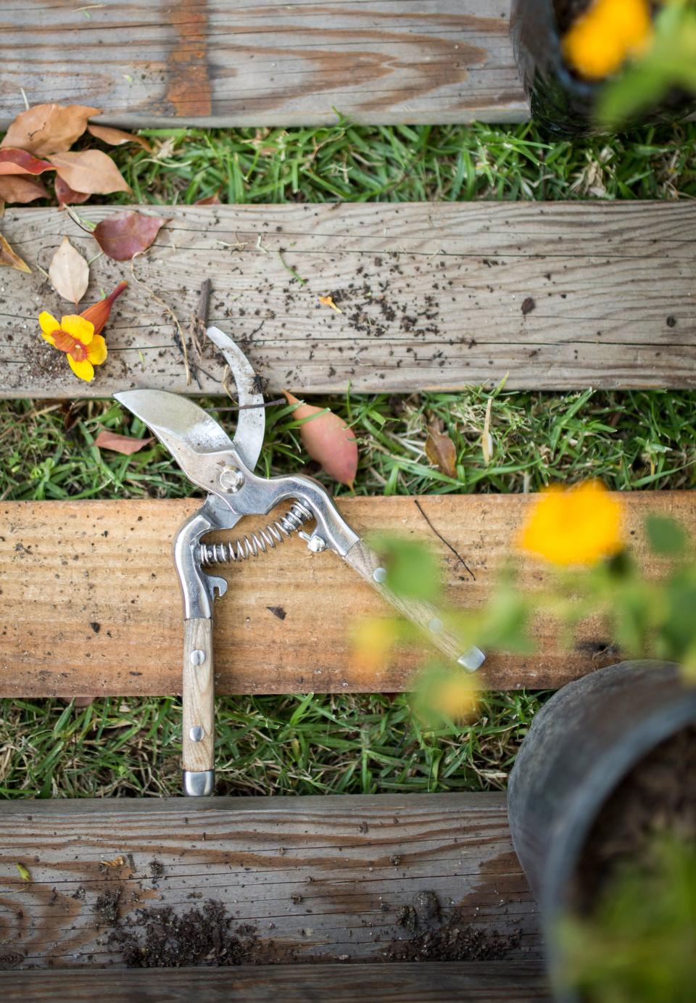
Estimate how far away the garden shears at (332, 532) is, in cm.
65.6
